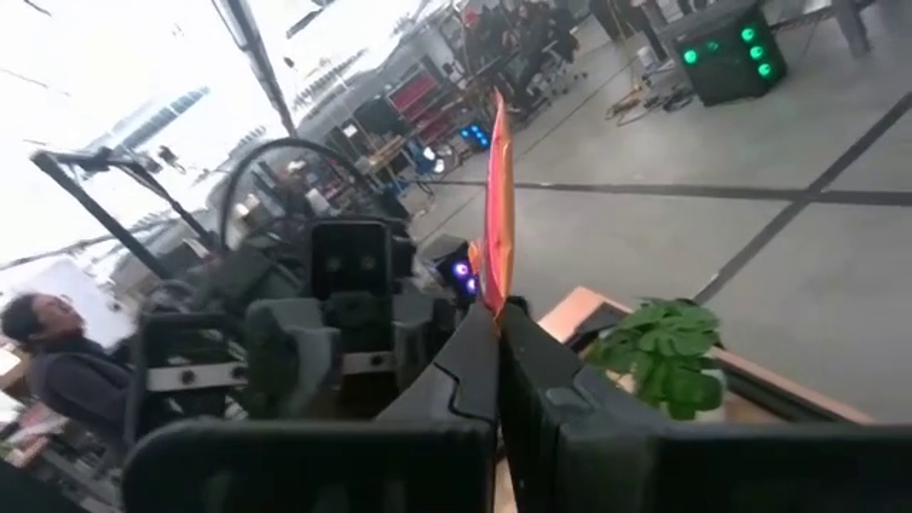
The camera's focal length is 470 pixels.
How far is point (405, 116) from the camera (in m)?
4.950
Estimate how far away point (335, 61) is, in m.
4.698
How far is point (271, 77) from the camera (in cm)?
437.7
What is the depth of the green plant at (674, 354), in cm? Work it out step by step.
Actual size ≈ 9.9 cm
Opposite edges: (623, 319), (724, 388)
Size in the image = √((724 - 623)² + (388 - 319)²) = 122 px
Distance = focal length · actual size / size in the image = 470 · 9.9 / 122 = 38.1 cm
